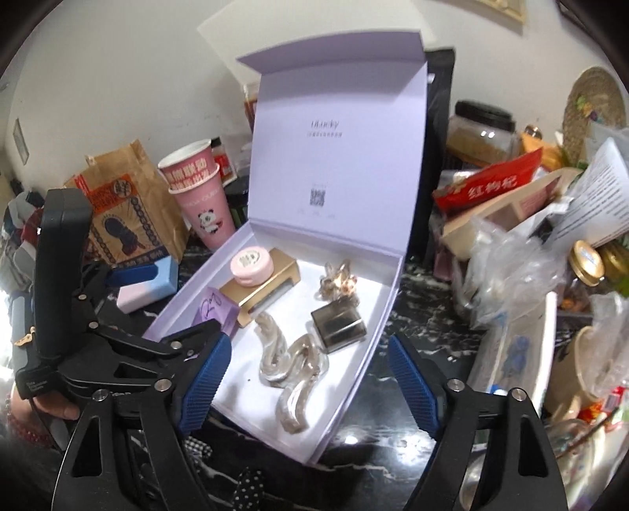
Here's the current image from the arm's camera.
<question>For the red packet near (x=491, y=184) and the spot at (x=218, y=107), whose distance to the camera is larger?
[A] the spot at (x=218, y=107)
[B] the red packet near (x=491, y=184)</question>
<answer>A</answer>
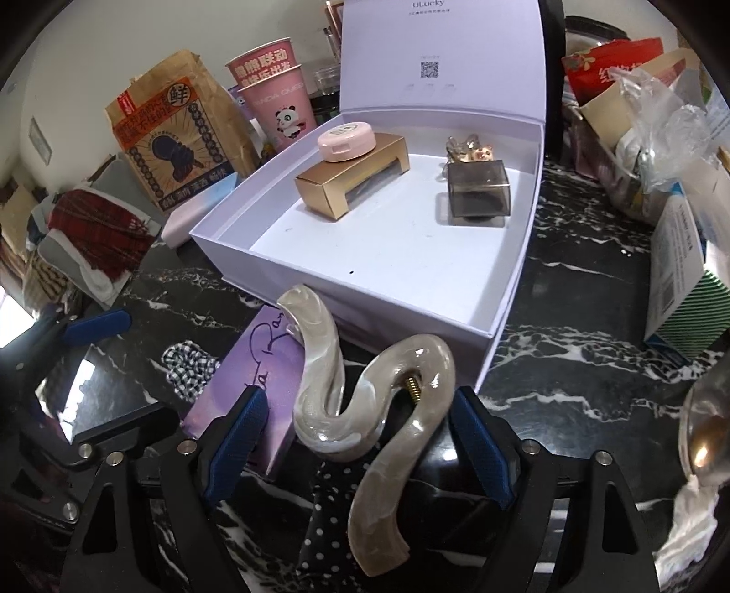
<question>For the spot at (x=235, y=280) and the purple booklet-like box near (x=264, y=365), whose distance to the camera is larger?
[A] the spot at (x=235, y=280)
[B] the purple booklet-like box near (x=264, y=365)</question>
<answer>A</answer>
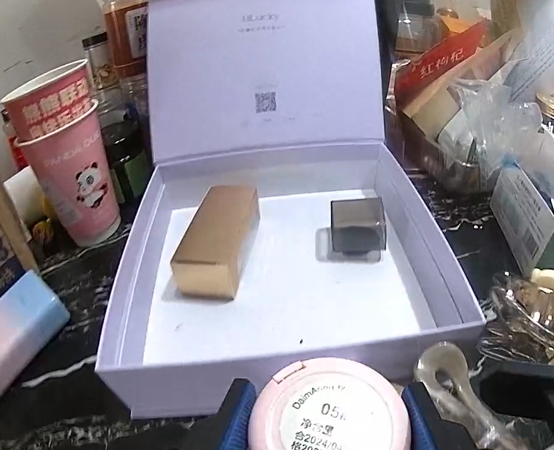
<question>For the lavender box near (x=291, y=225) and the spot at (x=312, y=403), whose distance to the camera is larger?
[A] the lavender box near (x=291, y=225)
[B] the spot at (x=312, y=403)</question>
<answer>A</answer>
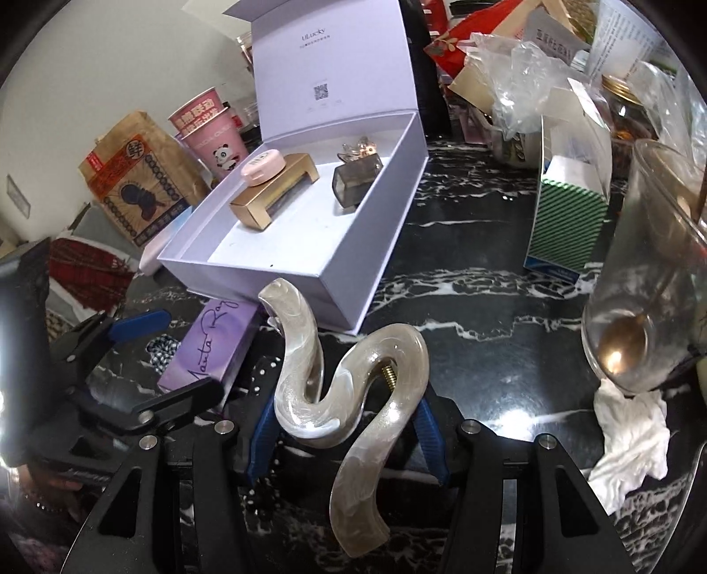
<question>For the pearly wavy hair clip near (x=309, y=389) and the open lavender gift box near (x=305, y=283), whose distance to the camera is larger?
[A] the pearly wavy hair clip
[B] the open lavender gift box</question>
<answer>B</answer>
